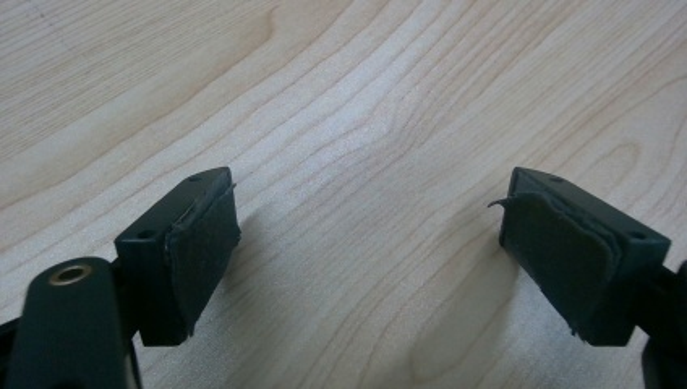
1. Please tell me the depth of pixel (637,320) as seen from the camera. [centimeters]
~6.2 centimeters
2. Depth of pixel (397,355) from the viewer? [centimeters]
~9.0 centimeters
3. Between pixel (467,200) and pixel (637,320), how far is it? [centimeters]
~5.3 centimeters
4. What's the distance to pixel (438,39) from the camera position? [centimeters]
~13.9 centimeters
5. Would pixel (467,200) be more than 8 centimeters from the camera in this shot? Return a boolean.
true
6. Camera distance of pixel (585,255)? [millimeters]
~65 millimeters
